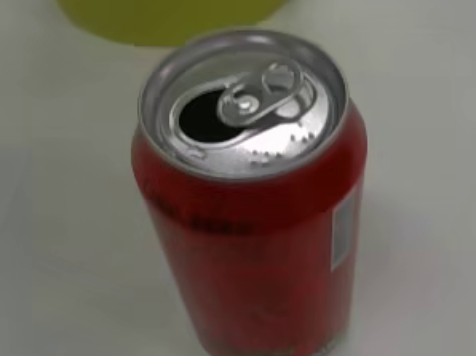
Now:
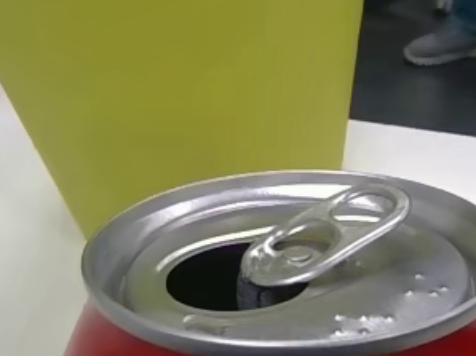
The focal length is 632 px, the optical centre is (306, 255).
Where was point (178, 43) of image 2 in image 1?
out of view
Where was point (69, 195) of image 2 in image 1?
out of view
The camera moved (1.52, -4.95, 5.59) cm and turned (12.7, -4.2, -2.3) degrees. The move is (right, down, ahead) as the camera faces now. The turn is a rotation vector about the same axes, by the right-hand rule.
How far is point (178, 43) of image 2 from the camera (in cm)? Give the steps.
Match in image 1: out of view, so can't triangulate
Estimated depth ≈ 22.3 cm
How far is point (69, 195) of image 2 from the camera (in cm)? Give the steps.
Match in image 1: out of view, so can't triangulate
Estimated depth ≈ 31.5 cm
